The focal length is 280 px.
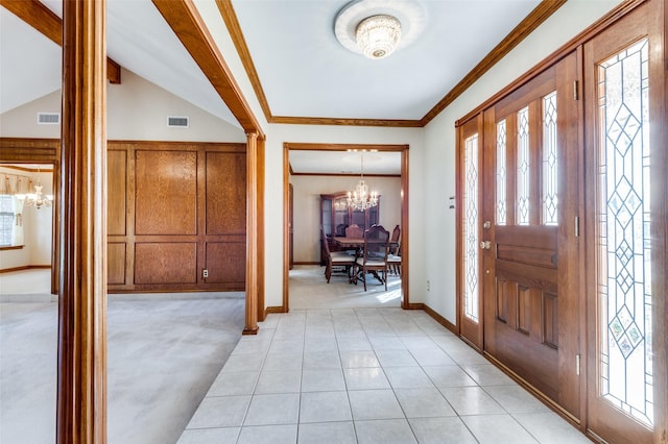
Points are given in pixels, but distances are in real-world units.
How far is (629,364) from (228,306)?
4.00m

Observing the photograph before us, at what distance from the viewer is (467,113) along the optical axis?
281 centimetres

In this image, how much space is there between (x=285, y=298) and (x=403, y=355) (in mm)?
1727

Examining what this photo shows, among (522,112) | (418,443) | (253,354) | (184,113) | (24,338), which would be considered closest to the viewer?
(418,443)

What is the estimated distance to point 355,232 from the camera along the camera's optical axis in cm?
753

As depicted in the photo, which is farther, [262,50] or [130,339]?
[130,339]

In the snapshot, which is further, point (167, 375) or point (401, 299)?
point (401, 299)

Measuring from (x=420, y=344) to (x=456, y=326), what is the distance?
19.8 inches

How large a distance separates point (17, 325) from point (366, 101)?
4.80 metres

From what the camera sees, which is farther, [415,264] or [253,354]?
[415,264]

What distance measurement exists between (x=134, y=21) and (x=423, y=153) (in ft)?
11.3

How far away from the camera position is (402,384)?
2039 millimetres

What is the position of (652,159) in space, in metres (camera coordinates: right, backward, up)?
(1.43, -1.28, 0.28)

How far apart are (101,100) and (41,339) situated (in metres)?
3.53

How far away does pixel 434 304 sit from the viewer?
3.50 m

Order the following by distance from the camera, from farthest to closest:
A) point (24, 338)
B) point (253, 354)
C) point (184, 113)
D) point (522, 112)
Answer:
point (184, 113) → point (24, 338) → point (253, 354) → point (522, 112)

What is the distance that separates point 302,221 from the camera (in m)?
7.95

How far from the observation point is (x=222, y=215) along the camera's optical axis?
4.52 m

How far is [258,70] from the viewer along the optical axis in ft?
8.66

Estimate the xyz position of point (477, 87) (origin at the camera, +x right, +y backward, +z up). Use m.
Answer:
(1.33, -2.64, 1.26)

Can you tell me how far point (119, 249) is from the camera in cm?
439

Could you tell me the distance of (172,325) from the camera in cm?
332

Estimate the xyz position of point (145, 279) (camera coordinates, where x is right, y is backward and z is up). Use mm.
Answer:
(-2908, -4395, -894)
